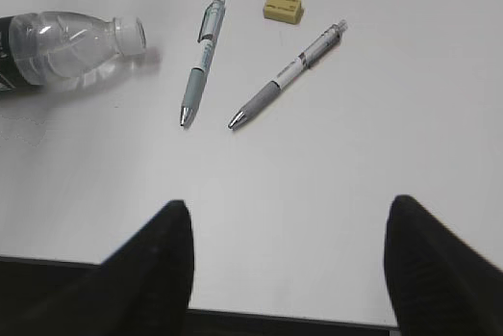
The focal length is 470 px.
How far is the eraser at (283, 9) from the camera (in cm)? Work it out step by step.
Physical size ~ 3.5 cm
Opposite edges: (264, 5), (302, 13)
Size in pixels = sqrt((302 - 264)**2 + (13 - 5)**2) = 39 px
Distance from the camera = focal length * physical size / size in pixels = 470 * 3.5 / 39 = 42.2 cm
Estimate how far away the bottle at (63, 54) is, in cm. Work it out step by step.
Physical size ~ 5.3 cm
Opposite edges: (57, 13), (67, 78)
Size in pixels = sqrt((67 - 57)**2 + (78 - 13)**2) = 66 px
Distance from the camera = focal length * physical size / size in pixels = 470 * 5.3 / 66 = 37.7 cm
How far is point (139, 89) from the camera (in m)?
0.406
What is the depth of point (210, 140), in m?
0.377
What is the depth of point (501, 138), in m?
0.366
